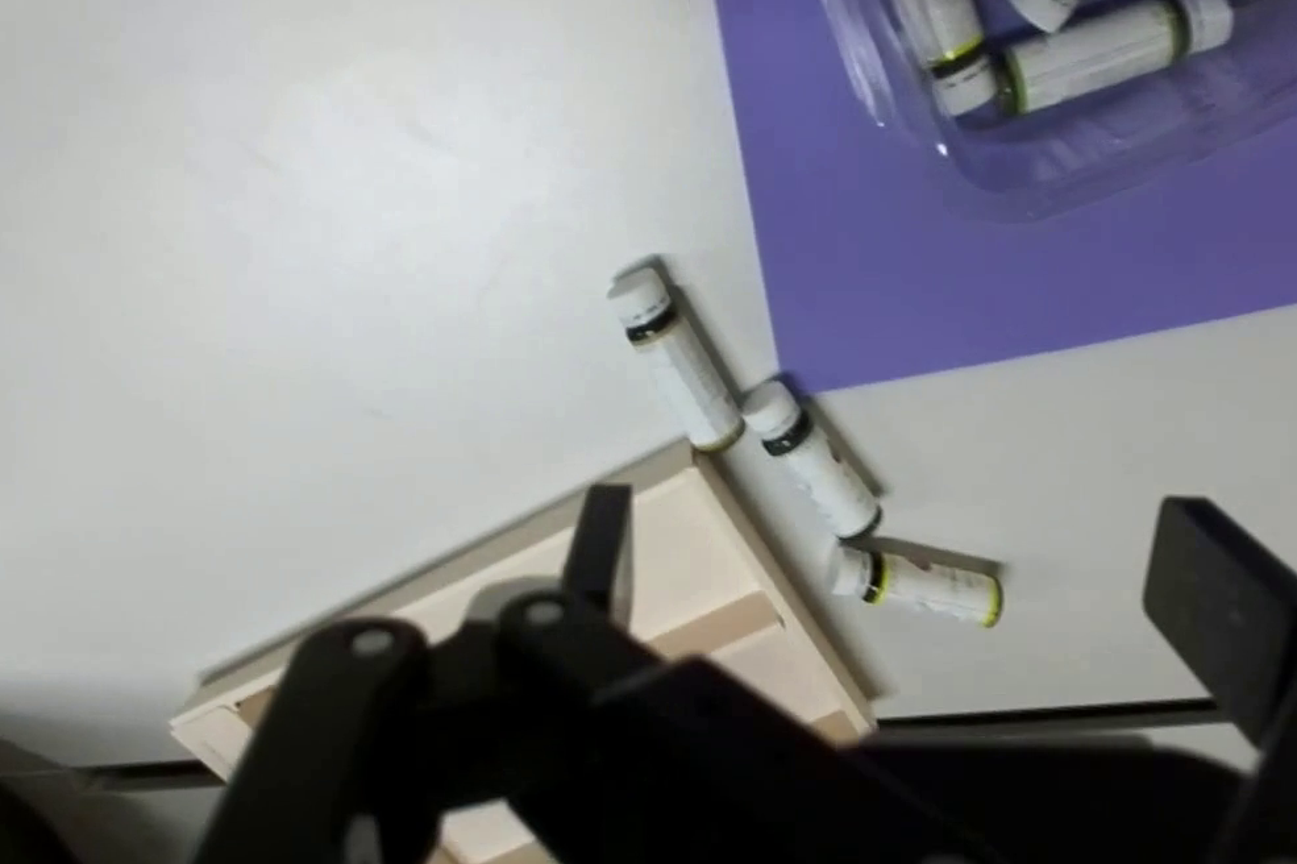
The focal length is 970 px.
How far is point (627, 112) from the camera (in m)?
0.357
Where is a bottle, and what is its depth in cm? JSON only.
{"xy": [795, 441], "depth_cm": 40.2}
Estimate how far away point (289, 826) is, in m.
0.082
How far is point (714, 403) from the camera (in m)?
0.393
